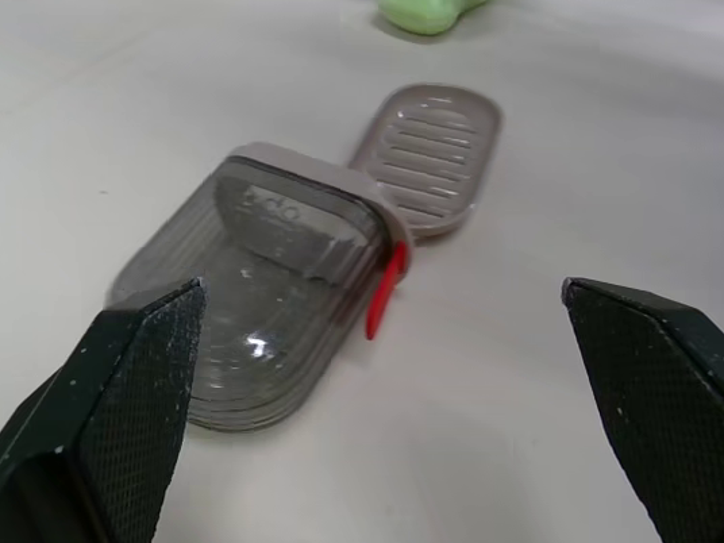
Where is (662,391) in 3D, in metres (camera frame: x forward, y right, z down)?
(0.074, 0.041, 0.016)

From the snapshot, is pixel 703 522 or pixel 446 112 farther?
pixel 446 112

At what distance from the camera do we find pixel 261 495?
0.14 meters

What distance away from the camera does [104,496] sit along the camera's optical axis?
0.06 meters

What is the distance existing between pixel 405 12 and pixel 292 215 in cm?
20.8

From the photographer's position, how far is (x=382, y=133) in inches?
9.92

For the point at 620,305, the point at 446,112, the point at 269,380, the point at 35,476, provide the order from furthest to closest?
the point at 446,112 → the point at 269,380 → the point at 620,305 → the point at 35,476

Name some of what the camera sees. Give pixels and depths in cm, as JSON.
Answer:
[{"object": "red clasp", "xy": [382, 304], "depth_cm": 17.4}]

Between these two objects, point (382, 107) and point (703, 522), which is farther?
point (382, 107)

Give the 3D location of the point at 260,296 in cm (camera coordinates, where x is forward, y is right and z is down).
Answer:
(16.9, -3.3, 0.8)

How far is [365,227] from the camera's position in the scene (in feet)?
0.56

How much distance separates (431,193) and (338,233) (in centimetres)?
6.4

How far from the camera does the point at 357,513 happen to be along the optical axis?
0.447 feet

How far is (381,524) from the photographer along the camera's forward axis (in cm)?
13.4

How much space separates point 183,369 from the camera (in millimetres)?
88

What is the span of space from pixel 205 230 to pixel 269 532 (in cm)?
10.5

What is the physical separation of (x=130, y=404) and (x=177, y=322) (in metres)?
0.02

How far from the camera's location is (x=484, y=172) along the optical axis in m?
0.23
